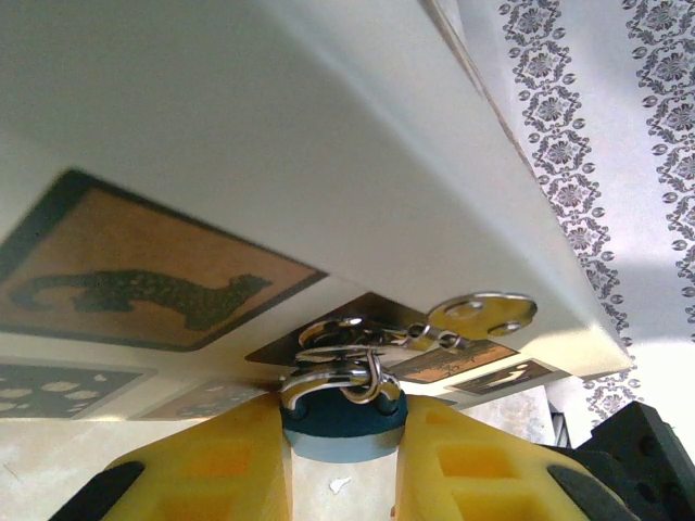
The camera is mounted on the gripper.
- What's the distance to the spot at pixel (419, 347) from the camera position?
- 8.0 centimetres or so.
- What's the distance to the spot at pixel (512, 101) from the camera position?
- 59.4 centimetres or so.
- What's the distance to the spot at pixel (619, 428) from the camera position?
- 15.6 centimetres or so.
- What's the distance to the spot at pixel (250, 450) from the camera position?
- 6.9 centimetres or so.
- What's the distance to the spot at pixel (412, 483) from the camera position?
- 6.7 centimetres or so.
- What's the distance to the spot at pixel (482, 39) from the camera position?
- 60.0 centimetres or so.
